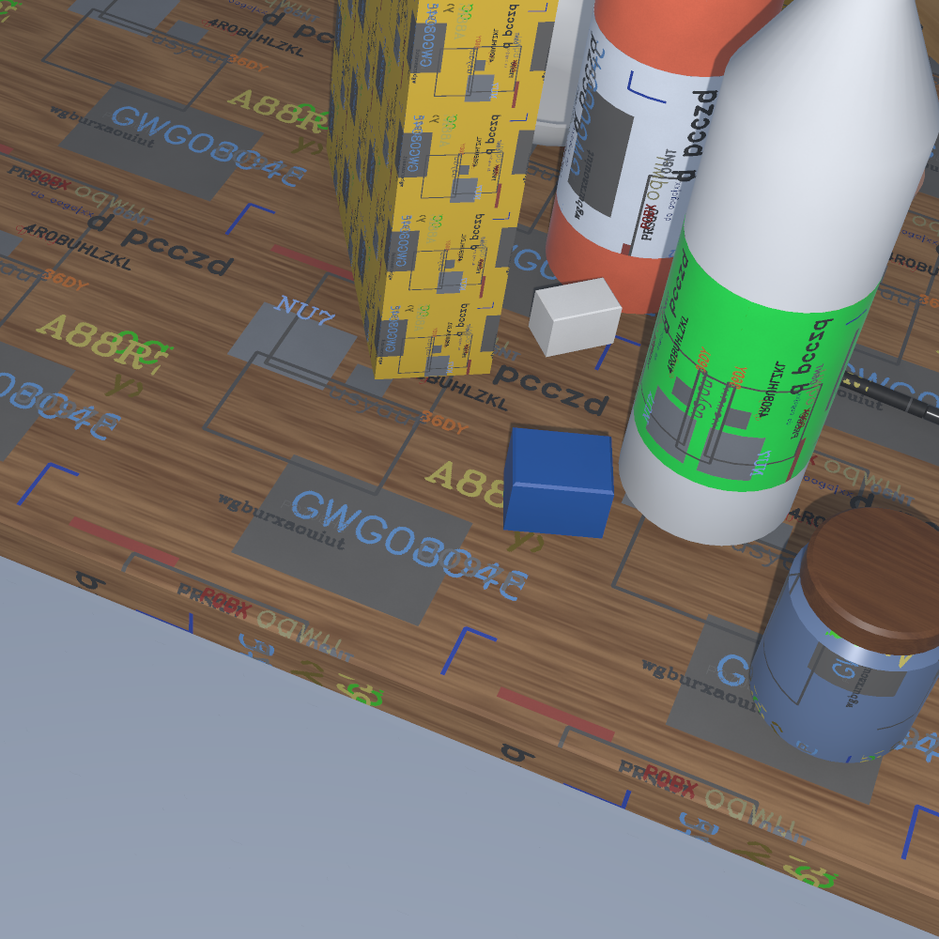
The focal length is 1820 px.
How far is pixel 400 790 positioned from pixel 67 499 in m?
0.882

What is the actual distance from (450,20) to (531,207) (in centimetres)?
26.7

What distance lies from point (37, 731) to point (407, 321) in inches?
35.95

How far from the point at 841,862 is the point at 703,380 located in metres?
0.214

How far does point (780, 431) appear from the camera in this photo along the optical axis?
2.663 feet

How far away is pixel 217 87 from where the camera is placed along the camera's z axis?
1053 millimetres

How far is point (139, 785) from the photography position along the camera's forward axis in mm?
1640

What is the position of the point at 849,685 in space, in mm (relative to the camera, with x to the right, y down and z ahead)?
(156, 89, 749)

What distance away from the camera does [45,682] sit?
169.9 centimetres

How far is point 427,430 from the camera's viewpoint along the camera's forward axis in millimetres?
897

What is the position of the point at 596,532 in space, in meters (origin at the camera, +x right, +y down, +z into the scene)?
(0.060, 0.030, 0.860)

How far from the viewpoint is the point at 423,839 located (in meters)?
1.638

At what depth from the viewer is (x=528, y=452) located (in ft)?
2.782

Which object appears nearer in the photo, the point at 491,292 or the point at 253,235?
the point at 491,292

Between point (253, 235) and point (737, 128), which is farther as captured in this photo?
point (253, 235)

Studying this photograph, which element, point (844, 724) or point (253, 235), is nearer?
point (844, 724)

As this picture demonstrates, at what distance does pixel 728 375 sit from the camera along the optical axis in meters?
0.788
